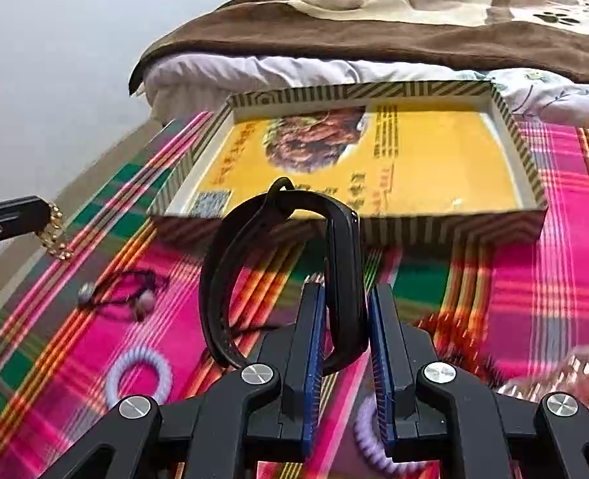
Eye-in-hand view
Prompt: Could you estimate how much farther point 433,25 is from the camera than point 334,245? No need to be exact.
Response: 674mm

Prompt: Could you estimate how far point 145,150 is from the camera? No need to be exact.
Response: 497mm

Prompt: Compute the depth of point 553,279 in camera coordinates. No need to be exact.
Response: 242mm

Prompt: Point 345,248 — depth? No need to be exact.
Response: 126mm

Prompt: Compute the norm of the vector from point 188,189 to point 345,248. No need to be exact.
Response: 303mm

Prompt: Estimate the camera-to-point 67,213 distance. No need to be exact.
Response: 1375mm

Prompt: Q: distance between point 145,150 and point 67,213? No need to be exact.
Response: 1119mm

